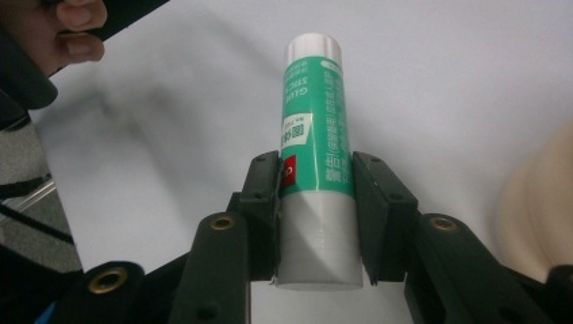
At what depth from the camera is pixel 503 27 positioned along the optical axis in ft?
0.72

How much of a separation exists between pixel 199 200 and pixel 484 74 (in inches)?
8.55

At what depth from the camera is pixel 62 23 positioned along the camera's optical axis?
7.00 inches

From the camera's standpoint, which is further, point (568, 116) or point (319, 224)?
point (568, 116)

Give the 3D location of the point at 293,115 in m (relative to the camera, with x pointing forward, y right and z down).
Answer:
(0.089, 0.002, -0.014)

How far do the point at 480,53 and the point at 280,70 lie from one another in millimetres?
150

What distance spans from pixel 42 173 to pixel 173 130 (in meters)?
1.28

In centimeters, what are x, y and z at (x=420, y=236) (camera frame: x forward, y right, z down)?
(6.6, 3.0, 1.7)

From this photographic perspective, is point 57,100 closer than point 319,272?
No

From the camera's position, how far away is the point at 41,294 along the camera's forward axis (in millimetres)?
321

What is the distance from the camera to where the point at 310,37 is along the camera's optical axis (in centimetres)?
10.2

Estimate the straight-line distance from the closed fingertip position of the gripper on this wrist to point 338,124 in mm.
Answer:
31

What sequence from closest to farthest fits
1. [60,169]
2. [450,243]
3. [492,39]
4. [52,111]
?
[450,243]
[492,39]
[60,169]
[52,111]

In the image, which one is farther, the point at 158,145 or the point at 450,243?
the point at 158,145

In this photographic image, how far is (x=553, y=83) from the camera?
0.625ft

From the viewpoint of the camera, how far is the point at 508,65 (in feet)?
0.67

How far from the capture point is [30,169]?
119.4cm

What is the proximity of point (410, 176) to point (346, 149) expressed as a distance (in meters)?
0.11

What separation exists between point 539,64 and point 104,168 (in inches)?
12.92

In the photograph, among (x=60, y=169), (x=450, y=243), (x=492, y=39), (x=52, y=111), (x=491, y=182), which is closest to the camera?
(x=450, y=243)

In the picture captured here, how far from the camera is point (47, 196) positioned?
111.3 centimetres

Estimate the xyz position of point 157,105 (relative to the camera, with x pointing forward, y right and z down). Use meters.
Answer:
(0.255, -0.112, -0.049)

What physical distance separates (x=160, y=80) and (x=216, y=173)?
122 millimetres

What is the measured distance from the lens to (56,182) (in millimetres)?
238

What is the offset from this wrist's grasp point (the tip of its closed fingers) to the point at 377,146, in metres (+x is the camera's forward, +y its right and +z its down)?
(0.082, 0.052, -0.017)

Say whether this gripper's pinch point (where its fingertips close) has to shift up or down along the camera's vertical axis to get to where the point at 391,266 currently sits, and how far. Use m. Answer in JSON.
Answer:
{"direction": "down", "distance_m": 0.019}

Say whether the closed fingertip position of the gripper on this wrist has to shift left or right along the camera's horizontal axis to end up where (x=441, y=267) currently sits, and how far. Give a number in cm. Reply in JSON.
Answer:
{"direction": "right", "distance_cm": 2.0}
